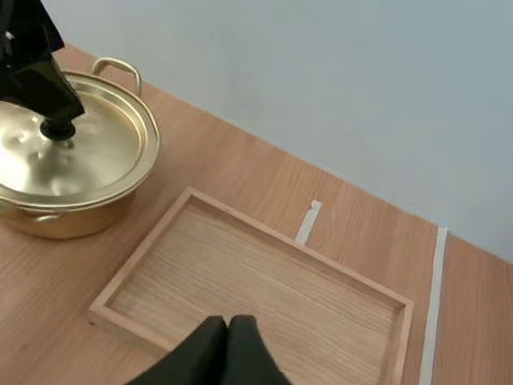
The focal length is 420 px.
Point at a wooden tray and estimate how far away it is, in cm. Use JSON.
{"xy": [333, 326], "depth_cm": 39.8}
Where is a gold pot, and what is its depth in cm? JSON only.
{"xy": [52, 189], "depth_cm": 32.6}
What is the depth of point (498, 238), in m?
0.520
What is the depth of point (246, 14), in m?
0.440
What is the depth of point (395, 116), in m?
0.459
